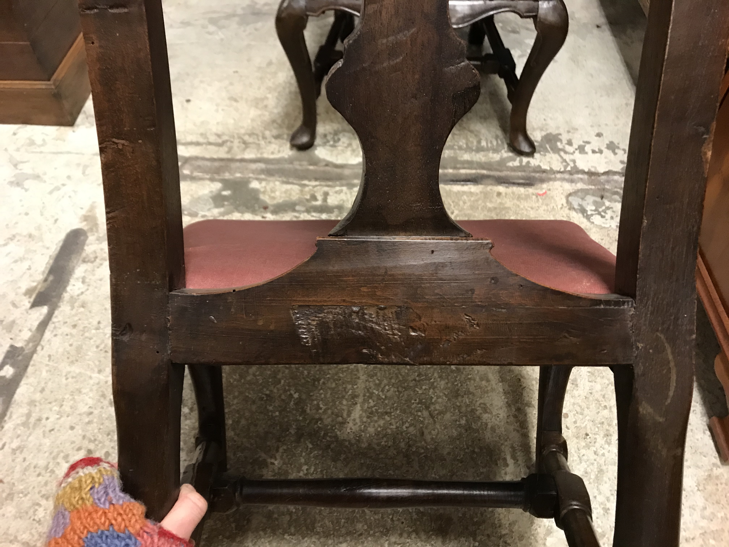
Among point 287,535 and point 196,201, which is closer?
point 287,535

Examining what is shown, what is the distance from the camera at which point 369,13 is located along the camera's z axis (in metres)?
0.47

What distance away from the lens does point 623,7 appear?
2.46 metres

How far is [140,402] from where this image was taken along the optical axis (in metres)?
0.54

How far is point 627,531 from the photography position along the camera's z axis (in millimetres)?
545

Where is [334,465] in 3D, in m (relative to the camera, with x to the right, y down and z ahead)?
(-0.06, 0.38, 1.09)

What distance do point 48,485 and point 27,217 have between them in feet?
2.72

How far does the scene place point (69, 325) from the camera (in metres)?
1.30

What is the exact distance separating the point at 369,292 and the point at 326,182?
1237 mm

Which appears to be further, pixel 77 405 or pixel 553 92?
pixel 553 92

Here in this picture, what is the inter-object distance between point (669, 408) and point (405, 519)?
0.62 metres

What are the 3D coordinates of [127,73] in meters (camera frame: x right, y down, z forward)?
(-0.21, -0.18, 0.48)

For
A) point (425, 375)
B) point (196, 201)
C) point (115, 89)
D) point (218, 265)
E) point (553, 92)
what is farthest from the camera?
point (553, 92)

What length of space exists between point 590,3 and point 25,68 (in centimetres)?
233

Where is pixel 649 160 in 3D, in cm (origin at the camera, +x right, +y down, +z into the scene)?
(26, -10, 50)

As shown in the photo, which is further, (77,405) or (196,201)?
(196,201)

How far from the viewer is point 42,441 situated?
3.63 ft

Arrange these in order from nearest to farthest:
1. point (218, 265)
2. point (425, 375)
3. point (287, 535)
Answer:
point (218, 265) < point (287, 535) < point (425, 375)

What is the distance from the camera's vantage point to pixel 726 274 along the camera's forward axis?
4.03 feet

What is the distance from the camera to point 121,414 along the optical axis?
54cm

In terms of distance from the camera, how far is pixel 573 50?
7.29ft

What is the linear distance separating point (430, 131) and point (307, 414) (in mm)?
810

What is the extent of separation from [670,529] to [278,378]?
2.74 ft
